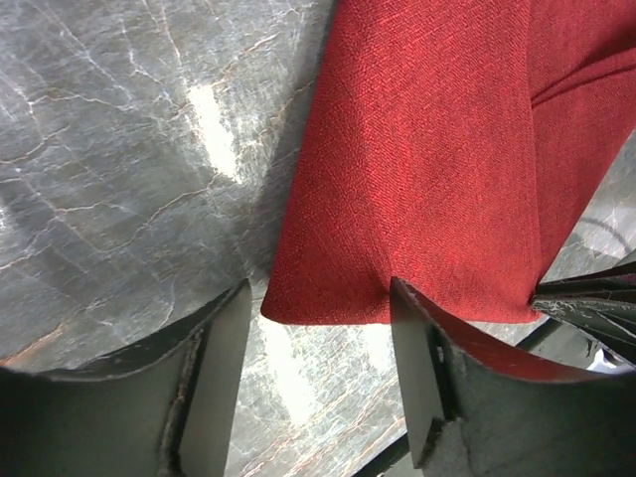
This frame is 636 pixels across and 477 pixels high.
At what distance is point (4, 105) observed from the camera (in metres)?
0.097

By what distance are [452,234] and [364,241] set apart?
7.0cm

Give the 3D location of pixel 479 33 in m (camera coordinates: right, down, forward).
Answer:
(0.067, -0.089, 0.166)

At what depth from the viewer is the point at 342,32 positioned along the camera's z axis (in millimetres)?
131

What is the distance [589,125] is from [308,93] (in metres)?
0.194

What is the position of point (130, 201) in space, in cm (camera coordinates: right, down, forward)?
(-6.0, -1.2, 12.0)

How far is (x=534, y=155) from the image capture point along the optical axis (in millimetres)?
219

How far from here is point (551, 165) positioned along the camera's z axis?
0.234 metres

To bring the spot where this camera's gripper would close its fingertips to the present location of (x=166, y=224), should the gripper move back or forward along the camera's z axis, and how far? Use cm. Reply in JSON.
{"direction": "back", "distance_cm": 2.0}

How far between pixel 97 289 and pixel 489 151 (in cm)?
18.3

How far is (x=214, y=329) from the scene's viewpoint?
0.098m

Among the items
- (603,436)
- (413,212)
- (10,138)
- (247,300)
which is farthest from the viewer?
(413,212)

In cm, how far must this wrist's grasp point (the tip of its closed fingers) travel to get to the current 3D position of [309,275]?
0.8

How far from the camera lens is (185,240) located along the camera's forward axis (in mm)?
134

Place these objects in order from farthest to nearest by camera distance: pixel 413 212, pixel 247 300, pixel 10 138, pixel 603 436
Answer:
1. pixel 413 212
2. pixel 247 300
3. pixel 10 138
4. pixel 603 436

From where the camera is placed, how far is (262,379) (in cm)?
17.7

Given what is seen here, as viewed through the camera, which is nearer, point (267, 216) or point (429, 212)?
point (267, 216)

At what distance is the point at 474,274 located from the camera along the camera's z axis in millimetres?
223

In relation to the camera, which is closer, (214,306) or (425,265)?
(214,306)

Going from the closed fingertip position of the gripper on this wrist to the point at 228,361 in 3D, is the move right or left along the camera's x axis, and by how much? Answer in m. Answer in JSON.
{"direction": "left", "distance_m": 0.026}

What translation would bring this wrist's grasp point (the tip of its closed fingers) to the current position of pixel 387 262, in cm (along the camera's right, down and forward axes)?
(2.9, -0.9, 1.6)

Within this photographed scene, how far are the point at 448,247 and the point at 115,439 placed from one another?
175 millimetres

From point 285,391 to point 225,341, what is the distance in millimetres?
93

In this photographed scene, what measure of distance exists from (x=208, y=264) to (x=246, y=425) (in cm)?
8.8

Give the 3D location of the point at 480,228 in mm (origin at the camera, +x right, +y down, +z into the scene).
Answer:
(86, -7, 214)

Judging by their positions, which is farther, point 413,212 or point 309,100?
point 413,212

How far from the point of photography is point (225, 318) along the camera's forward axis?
0.108m
